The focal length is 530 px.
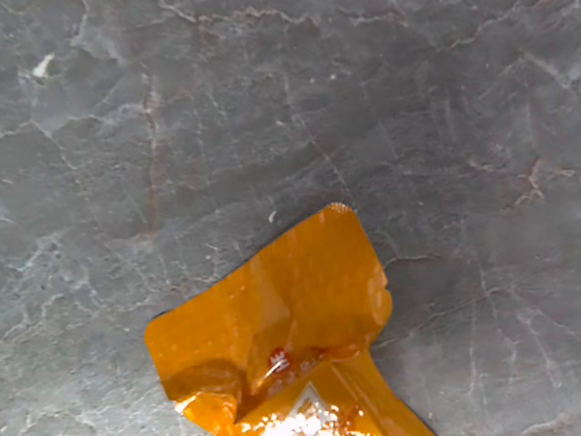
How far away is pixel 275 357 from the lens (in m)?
0.140

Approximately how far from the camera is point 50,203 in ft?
0.512

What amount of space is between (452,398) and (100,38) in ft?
0.452

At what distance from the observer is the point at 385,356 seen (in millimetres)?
150

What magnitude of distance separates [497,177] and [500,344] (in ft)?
0.149

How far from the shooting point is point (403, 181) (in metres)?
0.148

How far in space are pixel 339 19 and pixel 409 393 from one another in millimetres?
101

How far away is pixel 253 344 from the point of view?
0.143m

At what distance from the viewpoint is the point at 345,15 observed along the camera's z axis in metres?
0.148

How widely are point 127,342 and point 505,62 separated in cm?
13.0

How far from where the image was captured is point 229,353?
0.145 metres

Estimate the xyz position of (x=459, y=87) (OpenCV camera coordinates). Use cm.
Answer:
(4.8, -3.4, 14.6)

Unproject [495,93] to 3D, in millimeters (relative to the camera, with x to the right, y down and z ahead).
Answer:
(58, -32, 145)

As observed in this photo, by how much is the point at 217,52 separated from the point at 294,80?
0.88 inches

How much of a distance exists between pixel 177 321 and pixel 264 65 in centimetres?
7.1

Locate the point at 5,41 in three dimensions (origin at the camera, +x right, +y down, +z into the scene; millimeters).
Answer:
(-77, -45, 155)

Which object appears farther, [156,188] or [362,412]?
[156,188]

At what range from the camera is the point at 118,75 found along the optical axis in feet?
0.502

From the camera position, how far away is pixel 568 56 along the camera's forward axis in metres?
0.143
